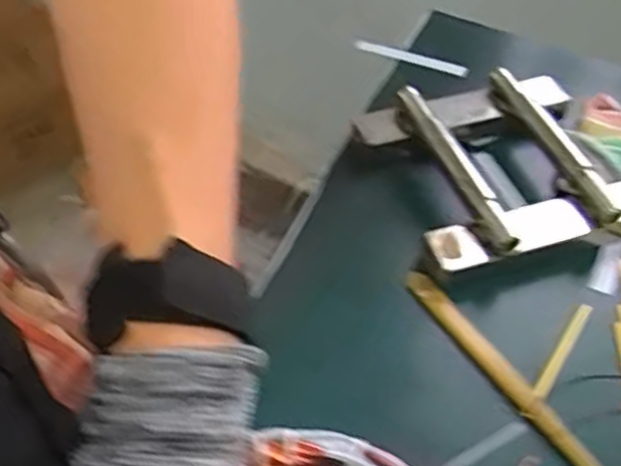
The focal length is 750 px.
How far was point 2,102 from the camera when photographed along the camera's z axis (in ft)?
4.84

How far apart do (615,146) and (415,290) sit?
0.24m

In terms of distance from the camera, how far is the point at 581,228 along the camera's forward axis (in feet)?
1.89

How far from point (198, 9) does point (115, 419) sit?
0.15 meters

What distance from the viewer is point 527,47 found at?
759 millimetres

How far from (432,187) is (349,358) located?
0.588 ft

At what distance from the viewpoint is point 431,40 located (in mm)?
798

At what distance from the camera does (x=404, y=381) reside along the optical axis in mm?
506

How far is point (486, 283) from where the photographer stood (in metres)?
0.56

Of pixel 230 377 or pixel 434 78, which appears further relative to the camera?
pixel 434 78

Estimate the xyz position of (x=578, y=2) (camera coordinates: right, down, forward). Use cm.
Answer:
(53.7, -46.1, 148.9)

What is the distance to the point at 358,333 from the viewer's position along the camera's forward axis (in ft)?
1.73

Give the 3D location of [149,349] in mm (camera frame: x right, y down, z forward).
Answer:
(-50, 36, 234)

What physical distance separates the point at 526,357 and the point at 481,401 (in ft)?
0.19

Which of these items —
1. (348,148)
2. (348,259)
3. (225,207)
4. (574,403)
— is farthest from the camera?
(348,148)

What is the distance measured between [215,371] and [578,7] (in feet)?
4.83

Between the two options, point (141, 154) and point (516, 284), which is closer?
point (141, 154)

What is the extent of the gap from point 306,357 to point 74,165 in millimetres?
1092

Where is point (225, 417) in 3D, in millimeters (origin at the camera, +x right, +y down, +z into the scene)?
(-28, 60, 243)

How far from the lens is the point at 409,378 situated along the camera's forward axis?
0.51 meters

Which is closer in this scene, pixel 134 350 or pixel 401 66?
pixel 134 350

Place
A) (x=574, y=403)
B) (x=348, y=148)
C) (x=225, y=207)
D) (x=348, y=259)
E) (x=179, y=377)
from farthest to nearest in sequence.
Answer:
(x=348, y=148), (x=348, y=259), (x=574, y=403), (x=225, y=207), (x=179, y=377)

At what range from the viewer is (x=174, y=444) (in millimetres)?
228
